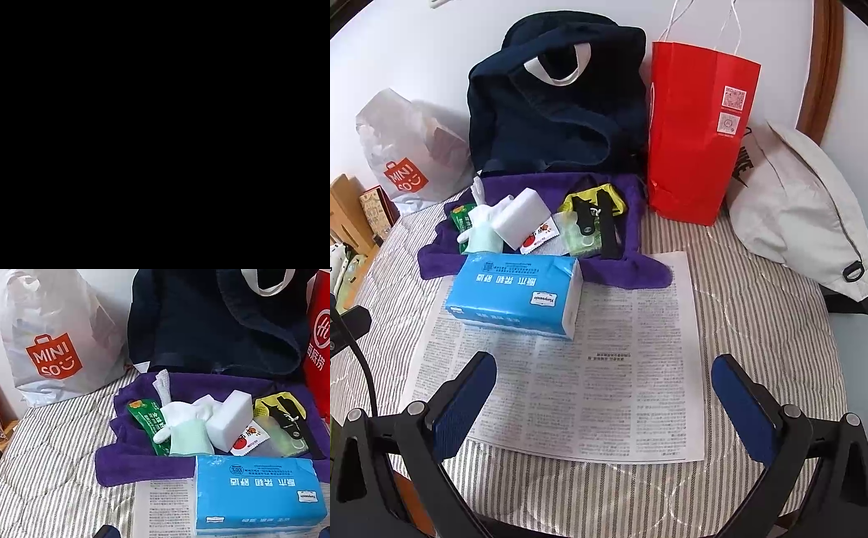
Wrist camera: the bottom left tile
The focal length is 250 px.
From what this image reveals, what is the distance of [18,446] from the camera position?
0.408 meters

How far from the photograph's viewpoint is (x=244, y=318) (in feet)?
1.371

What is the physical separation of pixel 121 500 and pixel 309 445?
295mm

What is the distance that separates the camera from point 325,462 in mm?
292

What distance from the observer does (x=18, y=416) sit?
0.746m

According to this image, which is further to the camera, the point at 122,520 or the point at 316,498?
the point at 122,520

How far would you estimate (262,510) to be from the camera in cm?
22.6

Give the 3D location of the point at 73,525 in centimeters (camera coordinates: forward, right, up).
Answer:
(28.4, -13.0, -15.1)

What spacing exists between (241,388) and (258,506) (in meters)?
0.276

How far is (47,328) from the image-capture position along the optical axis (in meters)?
0.359

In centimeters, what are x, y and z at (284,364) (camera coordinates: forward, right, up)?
(43.4, 22.4, 8.5)

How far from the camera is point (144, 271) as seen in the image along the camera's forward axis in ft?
1.434

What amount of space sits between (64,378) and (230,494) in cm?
36.3

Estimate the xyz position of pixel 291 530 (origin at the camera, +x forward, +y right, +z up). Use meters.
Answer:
(0.244, 0.153, -0.154)

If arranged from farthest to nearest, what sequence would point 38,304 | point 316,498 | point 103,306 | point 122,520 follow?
point 103,306 > point 38,304 > point 122,520 > point 316,498

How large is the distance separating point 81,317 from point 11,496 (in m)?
0.306

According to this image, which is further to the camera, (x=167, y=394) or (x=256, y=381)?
(x=256, y=381)

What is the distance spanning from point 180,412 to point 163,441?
0.049 metres

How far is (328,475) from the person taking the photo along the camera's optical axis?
29.5 cm

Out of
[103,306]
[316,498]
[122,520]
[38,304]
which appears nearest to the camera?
[316,498]

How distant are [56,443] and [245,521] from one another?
0.336 metres

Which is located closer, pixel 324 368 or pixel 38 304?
pixel 38 304

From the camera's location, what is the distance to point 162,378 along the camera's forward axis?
40.0 cm
